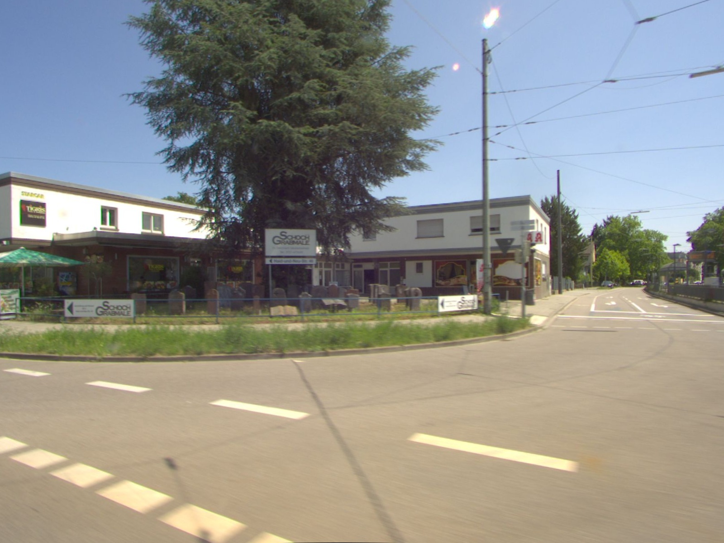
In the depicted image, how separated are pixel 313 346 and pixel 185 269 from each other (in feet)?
54.3

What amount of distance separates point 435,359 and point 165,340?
251 inches

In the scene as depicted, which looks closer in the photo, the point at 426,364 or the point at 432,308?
the point at 426,364

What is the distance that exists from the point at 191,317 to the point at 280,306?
124 inches

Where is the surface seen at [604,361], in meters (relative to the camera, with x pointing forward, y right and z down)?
(9.24, 4.89, 1.76)

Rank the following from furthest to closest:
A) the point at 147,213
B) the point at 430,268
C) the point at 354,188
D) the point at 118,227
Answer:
the point at 430,268 > the point at 147,213 > the point at 118,227 > the point at 354,188

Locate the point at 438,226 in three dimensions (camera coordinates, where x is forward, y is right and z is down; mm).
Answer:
(34157, 5786, -3281)

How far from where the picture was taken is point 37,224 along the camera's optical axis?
75.7 ft

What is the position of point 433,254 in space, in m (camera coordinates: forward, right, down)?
(35.02, 5.50, -1.30)

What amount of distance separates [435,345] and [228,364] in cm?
535

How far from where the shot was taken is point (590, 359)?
31.2ft

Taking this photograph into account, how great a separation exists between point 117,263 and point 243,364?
19.0 metres

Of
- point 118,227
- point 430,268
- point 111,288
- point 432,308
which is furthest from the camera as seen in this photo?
point 430,268

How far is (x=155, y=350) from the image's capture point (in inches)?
388

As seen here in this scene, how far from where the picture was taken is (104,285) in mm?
23667

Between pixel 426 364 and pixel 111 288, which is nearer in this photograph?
pixel 426 364

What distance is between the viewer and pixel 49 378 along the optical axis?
741 cm

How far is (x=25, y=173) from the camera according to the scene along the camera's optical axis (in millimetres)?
22659

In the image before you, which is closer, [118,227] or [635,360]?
[635,360]

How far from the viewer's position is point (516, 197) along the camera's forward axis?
3144 centimetres

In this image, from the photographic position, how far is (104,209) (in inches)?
1169

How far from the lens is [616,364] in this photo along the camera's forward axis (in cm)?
894

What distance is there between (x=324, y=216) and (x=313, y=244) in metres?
1.44
